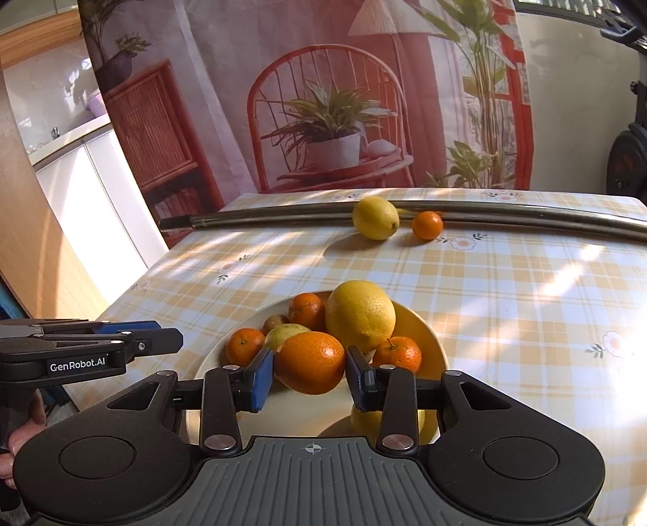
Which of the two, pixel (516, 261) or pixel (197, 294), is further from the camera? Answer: pixel (197, 294)
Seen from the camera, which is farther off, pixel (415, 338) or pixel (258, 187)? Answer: pixel (258, 187)
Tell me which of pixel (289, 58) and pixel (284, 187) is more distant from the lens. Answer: pixel (284, 187)
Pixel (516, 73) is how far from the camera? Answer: 0.608 m
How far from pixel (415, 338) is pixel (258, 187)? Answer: 0.657 m
